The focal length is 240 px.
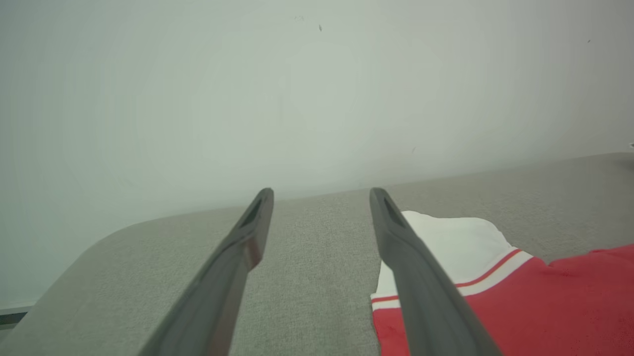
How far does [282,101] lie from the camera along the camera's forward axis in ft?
1.54

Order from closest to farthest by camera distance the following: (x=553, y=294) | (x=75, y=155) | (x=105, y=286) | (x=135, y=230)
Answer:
(x=553, y=294) → (x=105, y=286) → (x=135, y=230) → (x=75, y=155)

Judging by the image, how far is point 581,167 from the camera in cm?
45.7

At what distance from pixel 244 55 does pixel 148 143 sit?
10.23 inches

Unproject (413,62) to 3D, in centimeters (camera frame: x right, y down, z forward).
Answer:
(18.9, -25.1, 46.6)

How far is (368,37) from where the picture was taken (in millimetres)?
437

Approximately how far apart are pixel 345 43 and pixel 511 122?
1.435 feet

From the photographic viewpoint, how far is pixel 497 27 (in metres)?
0.45

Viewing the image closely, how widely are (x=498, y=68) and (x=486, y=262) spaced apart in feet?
1.50

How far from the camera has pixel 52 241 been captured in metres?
0.53

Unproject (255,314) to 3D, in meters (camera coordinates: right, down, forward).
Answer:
(-0.060, 0.120, 0.226)

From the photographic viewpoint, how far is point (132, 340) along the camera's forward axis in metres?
0.21

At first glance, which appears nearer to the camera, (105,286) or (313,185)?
(105,286)

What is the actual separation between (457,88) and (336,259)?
0.46 meters

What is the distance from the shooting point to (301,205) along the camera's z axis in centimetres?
39.4

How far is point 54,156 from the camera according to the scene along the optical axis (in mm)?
448

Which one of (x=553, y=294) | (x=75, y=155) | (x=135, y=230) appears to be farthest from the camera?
(x=75, y=155)

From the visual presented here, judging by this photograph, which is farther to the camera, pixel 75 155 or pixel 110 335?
pixel 75 155

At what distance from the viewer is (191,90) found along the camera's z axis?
1.440 feet

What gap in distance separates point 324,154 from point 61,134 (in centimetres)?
52.0

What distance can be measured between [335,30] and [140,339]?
0.52 m

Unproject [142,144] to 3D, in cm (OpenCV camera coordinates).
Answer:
(-35.0, -9.0, 46.8)
